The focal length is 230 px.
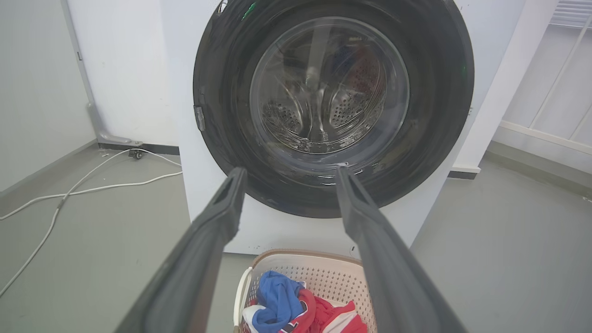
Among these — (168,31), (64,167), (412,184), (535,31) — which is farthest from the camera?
(64,167)

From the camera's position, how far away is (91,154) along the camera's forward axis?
1.121 metres

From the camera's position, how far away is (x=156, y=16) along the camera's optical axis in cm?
85.8

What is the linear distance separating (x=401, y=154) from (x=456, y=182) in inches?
38.07

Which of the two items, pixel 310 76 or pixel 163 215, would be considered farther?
pixel 163 215

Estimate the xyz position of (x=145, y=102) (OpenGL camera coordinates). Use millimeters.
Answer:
(-695, 268, -1048)

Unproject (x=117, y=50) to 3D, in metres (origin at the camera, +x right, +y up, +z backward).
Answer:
(-0.753, 0.468, -0.936)

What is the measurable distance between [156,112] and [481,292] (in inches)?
56.49

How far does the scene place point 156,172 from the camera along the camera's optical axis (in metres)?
1.042

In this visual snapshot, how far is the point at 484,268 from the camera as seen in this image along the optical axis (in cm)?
72.3

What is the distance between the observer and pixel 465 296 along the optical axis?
2.077 feet

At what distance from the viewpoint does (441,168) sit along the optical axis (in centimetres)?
50.5

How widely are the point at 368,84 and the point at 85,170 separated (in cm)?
123.5

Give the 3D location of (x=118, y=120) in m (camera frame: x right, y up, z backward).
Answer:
(-0.865, 0.195, -1.094)

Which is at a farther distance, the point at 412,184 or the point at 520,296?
the point at 520,296

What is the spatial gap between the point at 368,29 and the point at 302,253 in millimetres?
488

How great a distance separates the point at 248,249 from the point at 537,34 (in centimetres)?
140.1

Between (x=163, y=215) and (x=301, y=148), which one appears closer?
(x=301, y=148)

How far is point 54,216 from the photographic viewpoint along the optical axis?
0.752m

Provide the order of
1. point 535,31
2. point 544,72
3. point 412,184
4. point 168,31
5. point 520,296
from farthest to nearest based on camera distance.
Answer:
point 544,72, point 535,31, point 520,296, point 412,184, point 168,31

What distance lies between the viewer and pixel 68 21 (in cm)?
86.6

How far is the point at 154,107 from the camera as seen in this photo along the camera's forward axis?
1.060m

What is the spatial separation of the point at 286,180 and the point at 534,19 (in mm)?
1210
